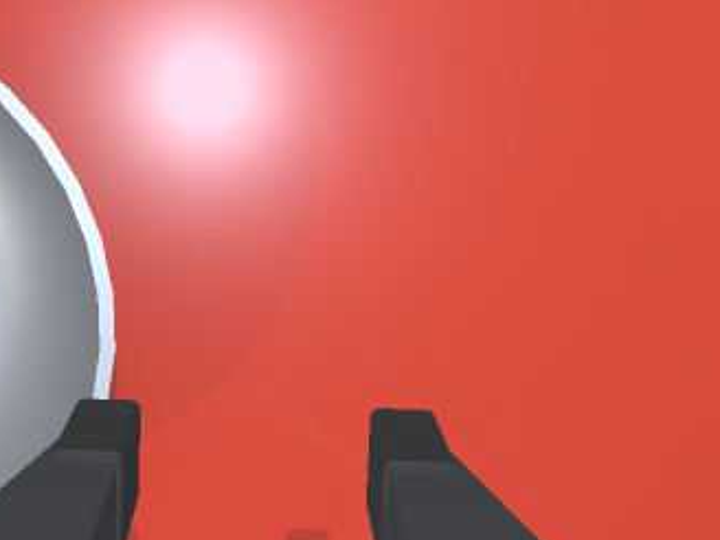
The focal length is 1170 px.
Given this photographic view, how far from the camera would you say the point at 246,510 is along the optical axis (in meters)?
0.266

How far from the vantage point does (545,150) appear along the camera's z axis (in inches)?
9.93

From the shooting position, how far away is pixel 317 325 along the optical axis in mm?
258

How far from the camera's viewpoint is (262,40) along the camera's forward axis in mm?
245

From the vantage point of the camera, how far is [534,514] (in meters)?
0.269

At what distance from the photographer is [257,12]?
24.4 centimetres

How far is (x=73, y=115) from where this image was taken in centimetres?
24.6

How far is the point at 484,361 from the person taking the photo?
261 mm
